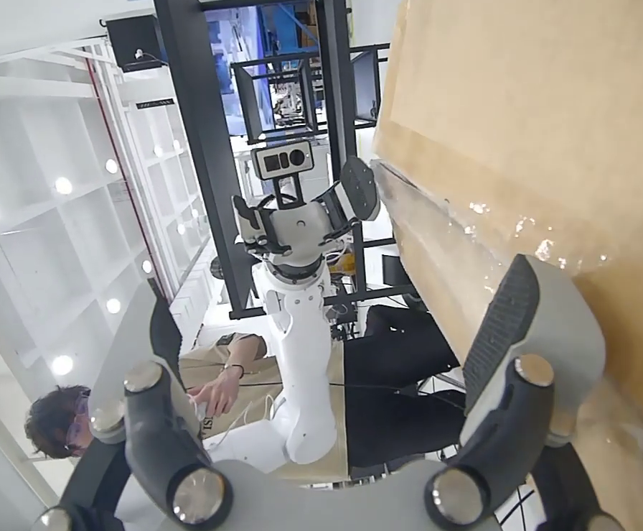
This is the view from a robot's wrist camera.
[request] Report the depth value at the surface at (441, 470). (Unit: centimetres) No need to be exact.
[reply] Roughly 6 centimetres from the viewpoint.
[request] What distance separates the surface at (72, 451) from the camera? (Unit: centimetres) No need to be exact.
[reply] Somewhere near 87 centimetres.
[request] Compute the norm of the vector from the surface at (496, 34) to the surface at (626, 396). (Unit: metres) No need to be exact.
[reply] 0.14 metres or so.
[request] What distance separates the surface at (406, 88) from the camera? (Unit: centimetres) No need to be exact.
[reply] Roughly 24 centimetres.
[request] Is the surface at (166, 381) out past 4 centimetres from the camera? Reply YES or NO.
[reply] YES
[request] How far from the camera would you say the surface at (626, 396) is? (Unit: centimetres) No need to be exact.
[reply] The surface at (626, 396) sits about 8 centimetres away.
